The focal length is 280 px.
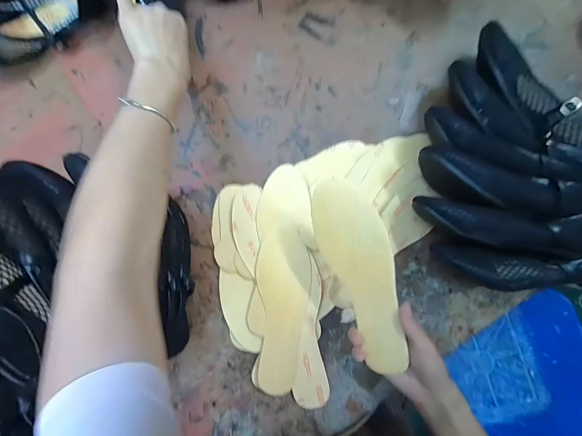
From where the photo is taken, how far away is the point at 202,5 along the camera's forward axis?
428 mm

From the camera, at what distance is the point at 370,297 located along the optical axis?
31.6cm

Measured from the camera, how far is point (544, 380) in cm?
98.0

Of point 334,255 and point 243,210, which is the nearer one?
point 334,255

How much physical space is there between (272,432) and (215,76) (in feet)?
1.753

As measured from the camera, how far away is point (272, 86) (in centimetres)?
42.2

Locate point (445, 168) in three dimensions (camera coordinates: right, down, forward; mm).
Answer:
(178, -57, 324)

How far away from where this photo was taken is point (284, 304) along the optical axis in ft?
1.288

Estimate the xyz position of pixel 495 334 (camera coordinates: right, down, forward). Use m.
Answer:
(0.744, 0.424, 1.021)

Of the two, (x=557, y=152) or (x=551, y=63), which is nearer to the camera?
(x=557, y=152)

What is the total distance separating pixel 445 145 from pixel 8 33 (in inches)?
25.38

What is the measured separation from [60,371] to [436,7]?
1.911 ft

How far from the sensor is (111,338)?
0.590 ft

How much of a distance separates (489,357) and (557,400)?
0.227m

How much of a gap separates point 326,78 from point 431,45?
156 mm

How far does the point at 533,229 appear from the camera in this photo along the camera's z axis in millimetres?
316

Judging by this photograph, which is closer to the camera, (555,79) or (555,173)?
(555,173)

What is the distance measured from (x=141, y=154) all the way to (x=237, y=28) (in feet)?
1.007

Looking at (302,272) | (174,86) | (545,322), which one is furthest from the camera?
(545,322)

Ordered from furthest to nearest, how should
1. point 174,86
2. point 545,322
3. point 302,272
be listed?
1. point 545,322
2. point 302,272
3. point 174,86

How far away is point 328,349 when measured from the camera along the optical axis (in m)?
0.404

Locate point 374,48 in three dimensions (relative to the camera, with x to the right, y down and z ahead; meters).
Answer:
(0.124, -0.251, 0.415)

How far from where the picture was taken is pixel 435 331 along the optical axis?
1.301 ft
